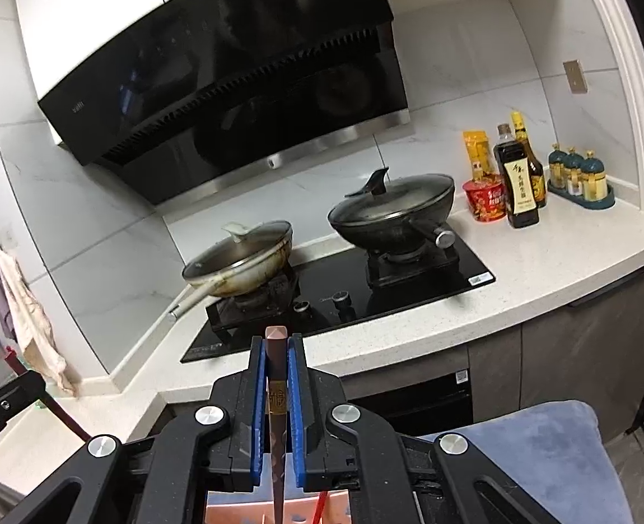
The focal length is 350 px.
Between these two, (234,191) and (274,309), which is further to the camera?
(234,191)

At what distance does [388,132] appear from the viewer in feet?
3.359

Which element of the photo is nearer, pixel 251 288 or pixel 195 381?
pixel 195 381

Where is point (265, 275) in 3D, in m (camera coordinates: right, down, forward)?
(-0.138, 0.033, 0.835)

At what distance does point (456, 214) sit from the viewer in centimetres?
106.9

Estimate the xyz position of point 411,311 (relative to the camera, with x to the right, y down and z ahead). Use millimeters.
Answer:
(183, 99, 683)

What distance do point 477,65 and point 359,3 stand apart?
55.0 cm

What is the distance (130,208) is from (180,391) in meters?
0.638

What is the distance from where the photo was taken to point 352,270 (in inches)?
37.87

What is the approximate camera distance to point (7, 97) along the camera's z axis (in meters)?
0.533

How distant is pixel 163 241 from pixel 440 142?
1001 millimetres

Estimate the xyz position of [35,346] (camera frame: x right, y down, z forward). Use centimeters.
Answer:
(-72.8, 22.3, 64.6)

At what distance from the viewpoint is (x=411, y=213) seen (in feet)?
2.267

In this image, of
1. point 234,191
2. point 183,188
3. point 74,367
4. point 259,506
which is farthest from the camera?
point 234,191

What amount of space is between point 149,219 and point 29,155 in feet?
1.681

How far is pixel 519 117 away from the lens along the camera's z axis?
2.633 feet

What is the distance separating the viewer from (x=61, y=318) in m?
0.666

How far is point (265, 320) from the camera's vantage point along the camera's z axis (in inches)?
33.46

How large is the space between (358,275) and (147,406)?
2.014 ft

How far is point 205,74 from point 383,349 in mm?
691

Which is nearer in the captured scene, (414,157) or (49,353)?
(49,353)

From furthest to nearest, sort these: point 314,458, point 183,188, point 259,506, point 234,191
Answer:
point 234,191, point 183,188, point 259,506, point 314,458

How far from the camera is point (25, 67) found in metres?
0.589
